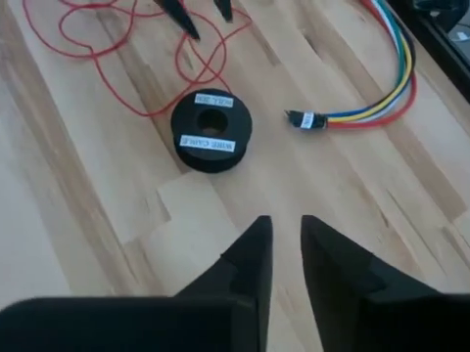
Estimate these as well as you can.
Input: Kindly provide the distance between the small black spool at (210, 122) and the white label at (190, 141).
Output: 3.0 centimeters
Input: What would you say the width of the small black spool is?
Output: 6.5 centimeters
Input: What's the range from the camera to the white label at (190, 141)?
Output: 26.1 centimeters
